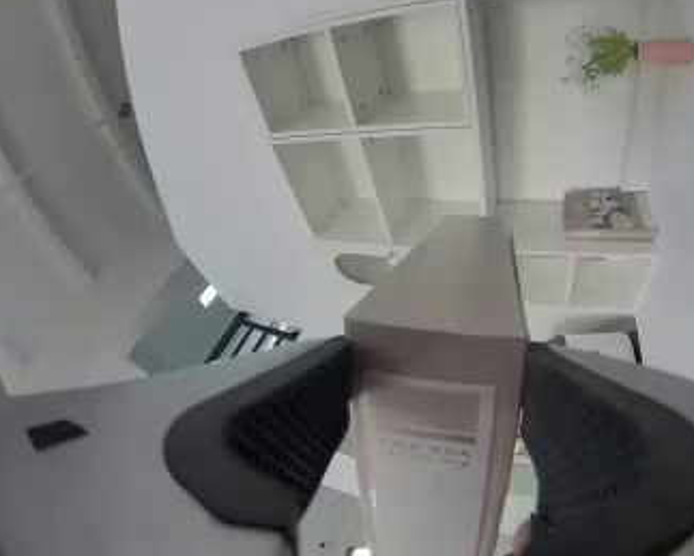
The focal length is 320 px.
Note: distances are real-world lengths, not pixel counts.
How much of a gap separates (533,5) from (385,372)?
0.909m

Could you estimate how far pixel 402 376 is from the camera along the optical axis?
0.116 meters

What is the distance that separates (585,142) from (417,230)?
62.8 centimetres

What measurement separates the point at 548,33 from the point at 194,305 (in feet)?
16.411

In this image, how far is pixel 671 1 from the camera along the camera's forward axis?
0.314 m

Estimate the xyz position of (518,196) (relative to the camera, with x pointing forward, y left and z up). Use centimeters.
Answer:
(99.1, -59.1, 26.8)

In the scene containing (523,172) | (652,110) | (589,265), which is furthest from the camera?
(589,265)

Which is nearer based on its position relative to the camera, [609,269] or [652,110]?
[652,110]

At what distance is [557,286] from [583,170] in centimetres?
44.4

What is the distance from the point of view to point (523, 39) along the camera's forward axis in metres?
0.599

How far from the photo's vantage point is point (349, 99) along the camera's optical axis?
740 mm

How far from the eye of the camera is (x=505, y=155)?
894mm

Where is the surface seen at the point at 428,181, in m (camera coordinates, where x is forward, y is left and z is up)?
(1.114, -0.288, 0.347)

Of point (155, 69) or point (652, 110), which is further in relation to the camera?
point (155, 69)

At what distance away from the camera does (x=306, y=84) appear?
39.67 inches

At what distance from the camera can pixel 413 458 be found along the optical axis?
125 millimetres

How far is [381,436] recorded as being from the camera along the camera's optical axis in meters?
0.127

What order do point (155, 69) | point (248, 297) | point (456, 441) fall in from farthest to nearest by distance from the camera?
point (248, 297), point (155, 69), point (456, 441)

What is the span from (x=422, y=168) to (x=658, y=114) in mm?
796

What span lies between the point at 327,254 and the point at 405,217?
13.39 inches

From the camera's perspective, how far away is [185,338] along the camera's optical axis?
463.3 centimetres

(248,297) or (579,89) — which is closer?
(579,89)

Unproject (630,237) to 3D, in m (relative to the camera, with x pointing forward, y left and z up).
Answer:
(0.709, -0.811, 0.075)
